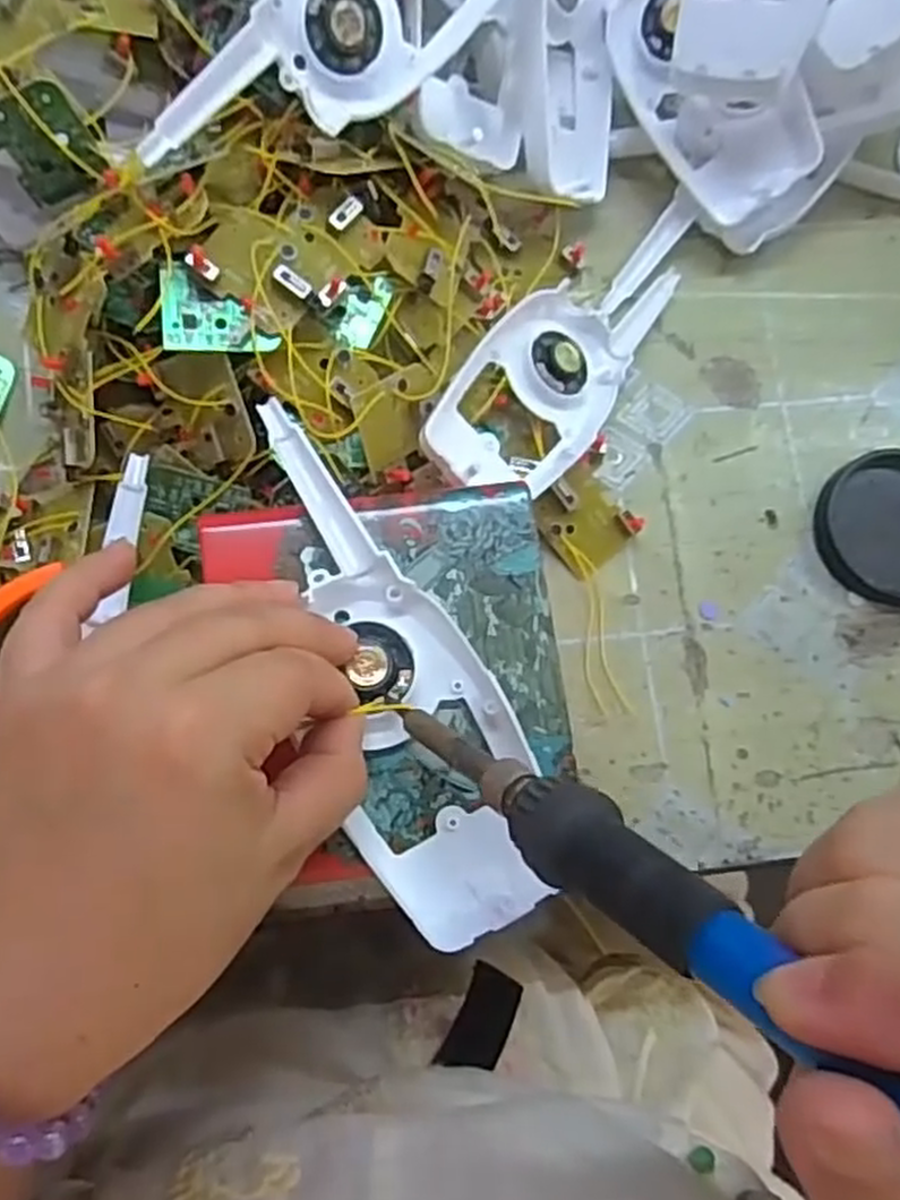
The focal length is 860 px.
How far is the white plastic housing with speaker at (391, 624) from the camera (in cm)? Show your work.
Edge pixels: (267, 402), (461, 949)
Real size ~ 17.4 cm
Size in the image = sqrt((461 - 267)**2 + (949 - 402)**2) = 580 px
Distance from the camera = focal length * real size / size in the image = 860 * 17.4 / 580 = 25.8 cm
